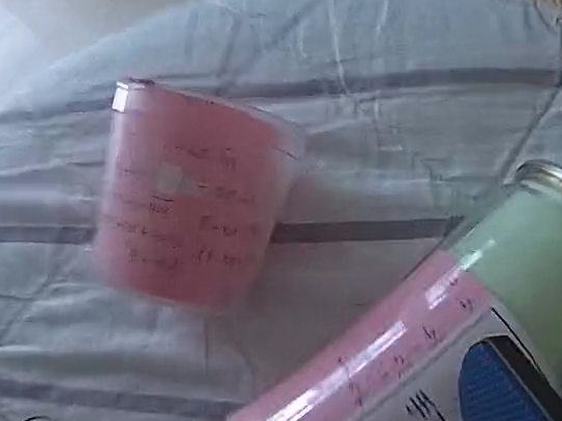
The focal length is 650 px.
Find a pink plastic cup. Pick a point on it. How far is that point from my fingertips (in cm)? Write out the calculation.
Where the fingertips would meet: pixel (192, 338), depth ≈ 12.9 cm
Pink plastic cup: pixel (190, 208), depth ≈ 20.1 cm
Forward = object depth − fingertip depth = 20.1 − 12.9 = 7.2 cm
Right of the fingertips ≈ 0.0 cm
Down from the fingertips ≈ -2.2 cm
Total distance = √(forward² + right² + down²) = √(7.2² + 0.0² + (-2.2)²) = 7.5 cm
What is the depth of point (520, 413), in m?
0.087
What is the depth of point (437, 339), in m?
0.155
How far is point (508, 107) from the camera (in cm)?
22.4
